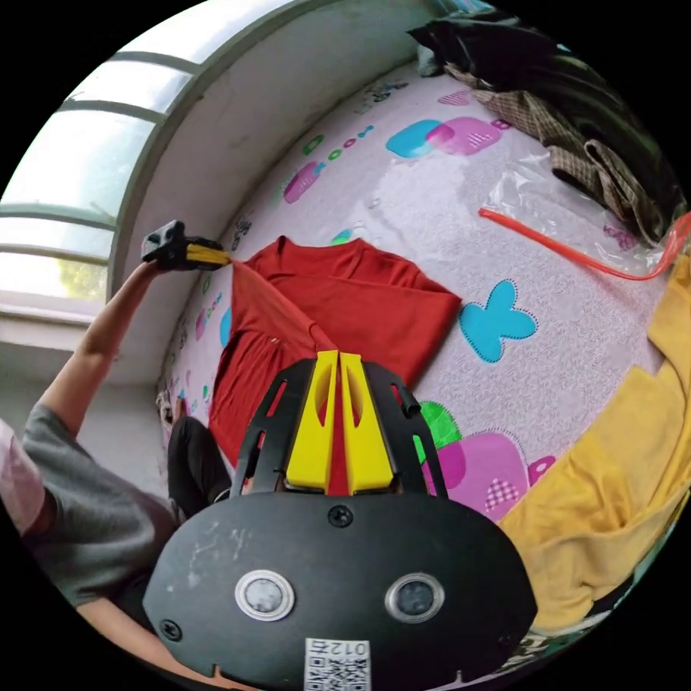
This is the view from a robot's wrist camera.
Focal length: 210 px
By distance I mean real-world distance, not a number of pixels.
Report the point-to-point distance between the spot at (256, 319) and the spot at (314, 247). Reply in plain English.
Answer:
~8.2 inches
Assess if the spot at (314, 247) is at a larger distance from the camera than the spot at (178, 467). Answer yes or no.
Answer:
No
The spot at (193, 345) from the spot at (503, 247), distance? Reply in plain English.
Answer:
The distance is about 42.2 inches.
